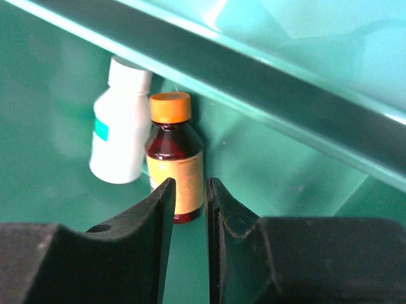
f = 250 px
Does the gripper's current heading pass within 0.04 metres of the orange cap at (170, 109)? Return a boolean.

true

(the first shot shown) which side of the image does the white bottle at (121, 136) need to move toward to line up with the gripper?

right

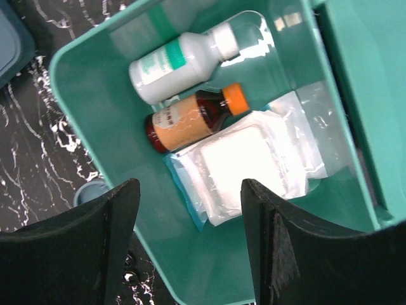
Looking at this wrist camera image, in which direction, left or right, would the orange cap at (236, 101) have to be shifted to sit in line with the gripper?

left

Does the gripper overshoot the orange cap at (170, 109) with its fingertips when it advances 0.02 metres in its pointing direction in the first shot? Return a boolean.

false

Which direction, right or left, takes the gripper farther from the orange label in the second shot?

right

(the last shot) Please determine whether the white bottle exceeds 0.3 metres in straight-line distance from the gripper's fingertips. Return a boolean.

false

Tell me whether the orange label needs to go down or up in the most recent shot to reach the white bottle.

up

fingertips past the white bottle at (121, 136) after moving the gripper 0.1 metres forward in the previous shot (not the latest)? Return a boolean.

true

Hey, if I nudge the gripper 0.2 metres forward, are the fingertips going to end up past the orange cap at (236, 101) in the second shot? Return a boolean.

true

